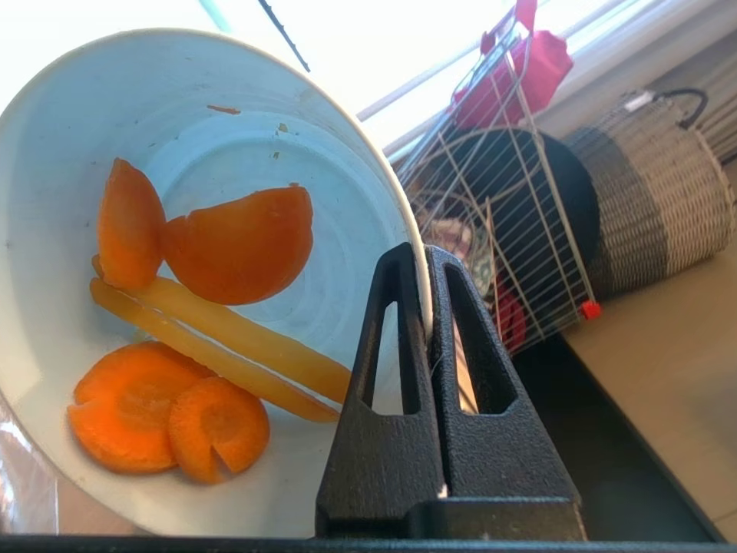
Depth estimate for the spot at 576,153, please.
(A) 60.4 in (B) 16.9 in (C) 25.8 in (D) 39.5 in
D

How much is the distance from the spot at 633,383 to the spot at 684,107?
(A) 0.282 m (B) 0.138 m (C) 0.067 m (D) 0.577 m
D

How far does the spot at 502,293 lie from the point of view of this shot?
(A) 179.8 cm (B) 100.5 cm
B

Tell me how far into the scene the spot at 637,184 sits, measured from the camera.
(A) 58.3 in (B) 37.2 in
B

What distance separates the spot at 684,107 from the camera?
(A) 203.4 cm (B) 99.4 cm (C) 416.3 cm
B

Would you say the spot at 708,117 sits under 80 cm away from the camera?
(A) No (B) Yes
A

